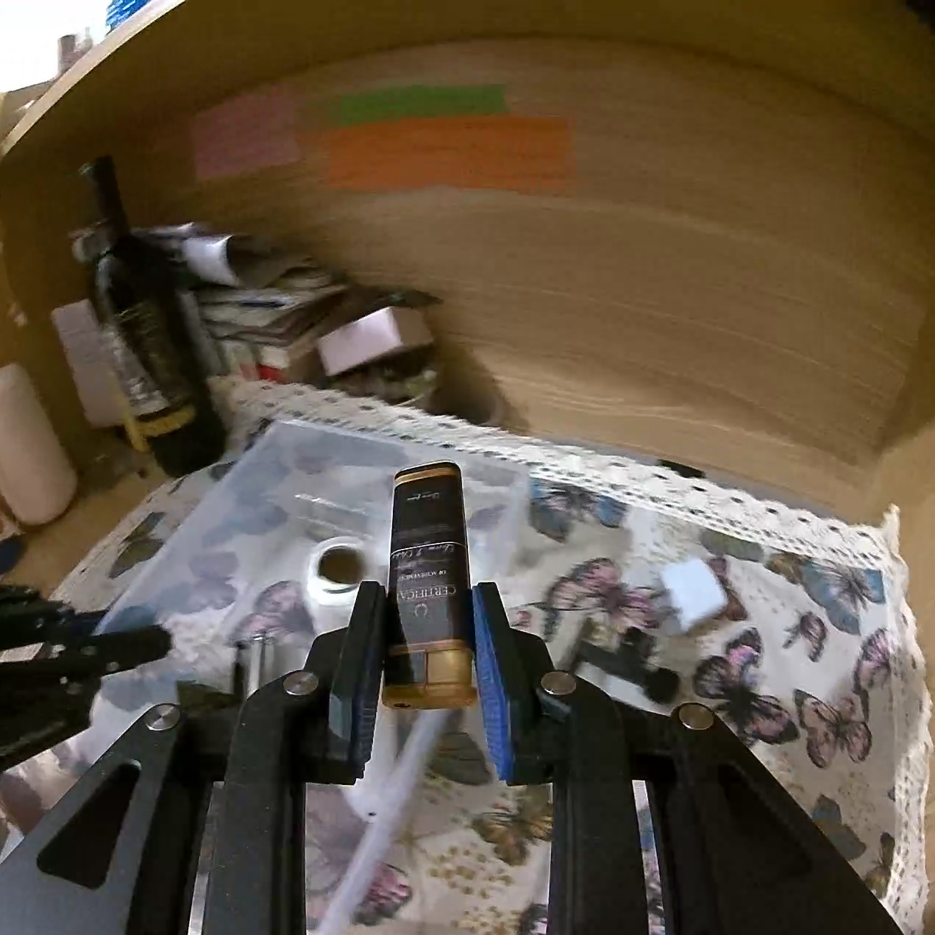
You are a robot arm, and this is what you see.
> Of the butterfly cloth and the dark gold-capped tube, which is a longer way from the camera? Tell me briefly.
The butterfly cloth, by depth.
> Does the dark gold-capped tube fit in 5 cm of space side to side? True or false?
true
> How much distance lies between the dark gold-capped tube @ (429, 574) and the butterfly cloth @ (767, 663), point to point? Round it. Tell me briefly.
24 cm
